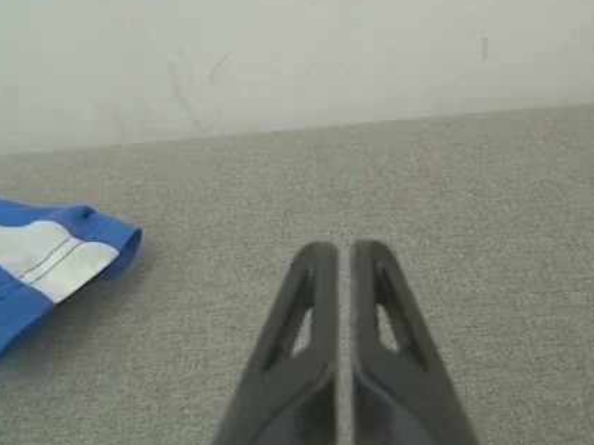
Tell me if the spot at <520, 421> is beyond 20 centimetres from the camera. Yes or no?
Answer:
yes
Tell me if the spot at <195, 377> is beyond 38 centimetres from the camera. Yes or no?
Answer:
no
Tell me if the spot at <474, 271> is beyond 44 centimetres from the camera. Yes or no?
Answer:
no
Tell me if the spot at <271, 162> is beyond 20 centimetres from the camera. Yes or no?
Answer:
yes
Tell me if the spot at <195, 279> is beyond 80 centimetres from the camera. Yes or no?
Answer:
no
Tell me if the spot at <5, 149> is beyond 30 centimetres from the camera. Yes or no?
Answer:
yes
